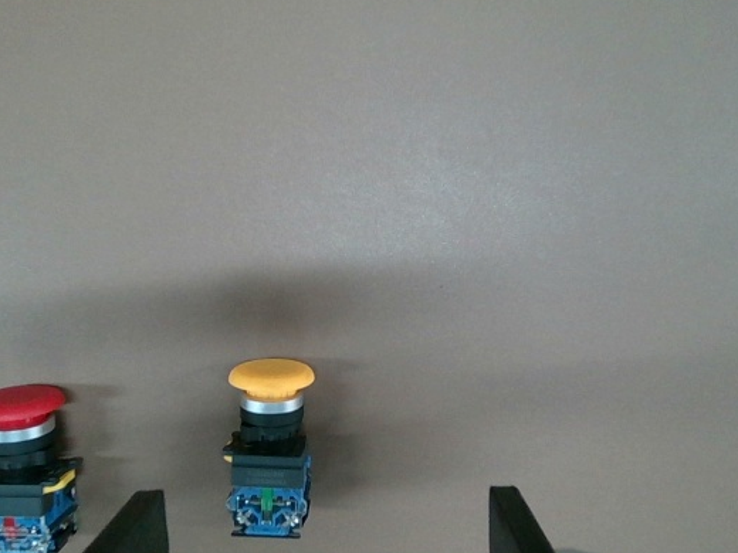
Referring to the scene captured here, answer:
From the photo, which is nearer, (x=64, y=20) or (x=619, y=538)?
(x=64, y=20)

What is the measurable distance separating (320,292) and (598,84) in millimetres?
168

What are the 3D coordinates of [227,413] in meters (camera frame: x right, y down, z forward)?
(-0.071, 0.069, 0.272)

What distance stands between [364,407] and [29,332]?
16.9cm

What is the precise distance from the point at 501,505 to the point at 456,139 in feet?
0.60

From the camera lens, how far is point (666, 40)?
0.882 feet

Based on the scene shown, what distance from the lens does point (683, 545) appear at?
0.937ft

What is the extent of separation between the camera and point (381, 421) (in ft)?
0.90

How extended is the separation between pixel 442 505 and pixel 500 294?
0.371 ft

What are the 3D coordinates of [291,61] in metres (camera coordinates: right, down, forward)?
(-0.037, -0.101, 0.262)

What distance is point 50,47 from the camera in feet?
0.84

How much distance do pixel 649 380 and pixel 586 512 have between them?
76 mm

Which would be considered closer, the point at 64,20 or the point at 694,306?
the point at 64,20

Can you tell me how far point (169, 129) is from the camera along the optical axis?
0.858 ft

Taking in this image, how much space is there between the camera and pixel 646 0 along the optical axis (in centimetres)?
26.7

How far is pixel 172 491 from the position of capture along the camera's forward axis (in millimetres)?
273

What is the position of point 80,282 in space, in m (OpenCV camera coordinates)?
(-0.141, 0.003, 0.265)

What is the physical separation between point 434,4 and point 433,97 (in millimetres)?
43

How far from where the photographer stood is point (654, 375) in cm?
27.9

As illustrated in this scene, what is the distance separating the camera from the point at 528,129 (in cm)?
26.9
